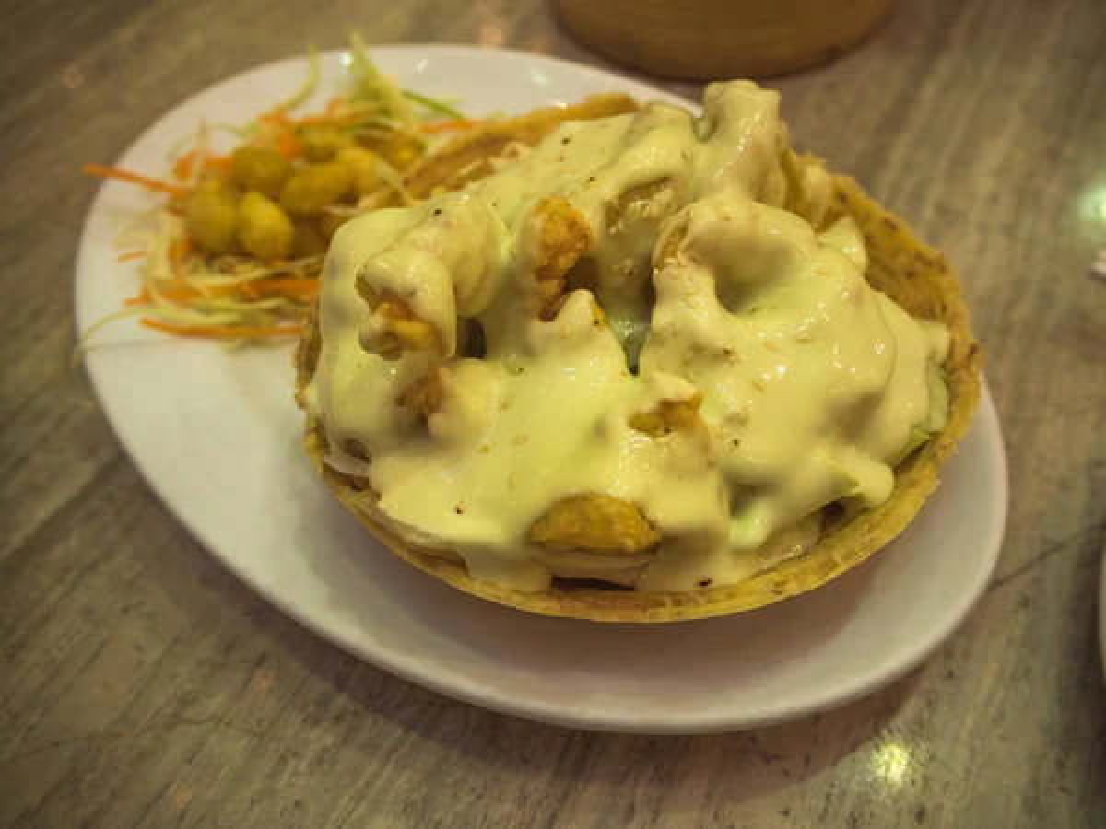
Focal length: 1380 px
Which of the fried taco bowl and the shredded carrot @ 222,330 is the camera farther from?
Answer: The shredded carrot
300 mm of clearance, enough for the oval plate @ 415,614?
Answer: Yes
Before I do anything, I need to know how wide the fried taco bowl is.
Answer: Approx. 178 mm
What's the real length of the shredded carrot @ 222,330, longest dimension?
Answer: Approx. 55 mm
